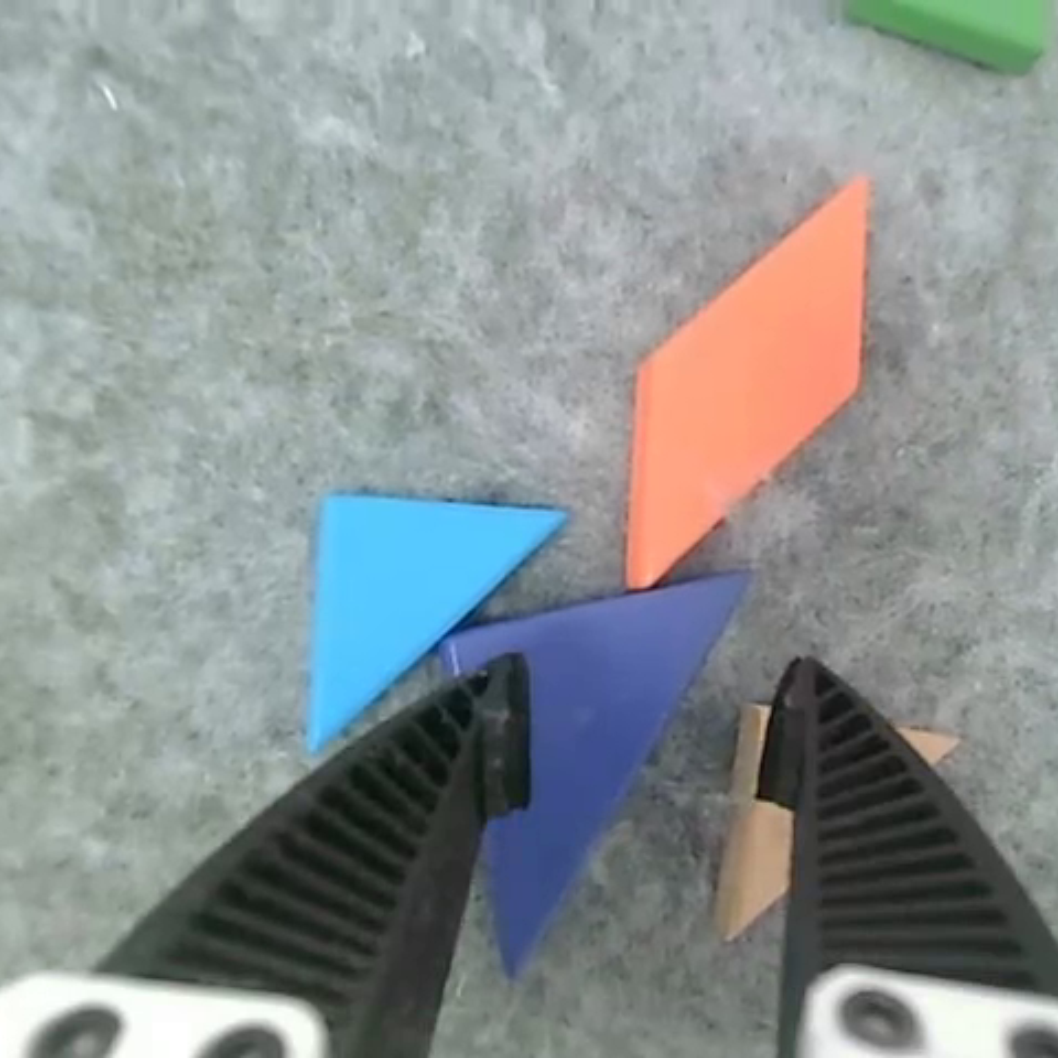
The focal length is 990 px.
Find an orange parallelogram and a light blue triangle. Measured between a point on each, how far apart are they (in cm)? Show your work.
Orange parallelogram: at (746, 384), depth: about 15.4 cm
Light blue triangle: at (386, 605), depth: about 13.7 cm
Difference across the image: about 6.2 cm
Depth difference = 15.4 - 13.7 = 1.7 cm
Total distance = sqrt(difference across the image^2 + depth difference^2) = sqrt(6.2^2 + 1.7^2) = 6.4 cm
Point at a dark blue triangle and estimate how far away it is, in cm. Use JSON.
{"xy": [585, 704], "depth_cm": 14.3}
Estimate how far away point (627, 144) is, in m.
0.157
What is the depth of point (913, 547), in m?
0.168
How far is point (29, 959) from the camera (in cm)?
12.9
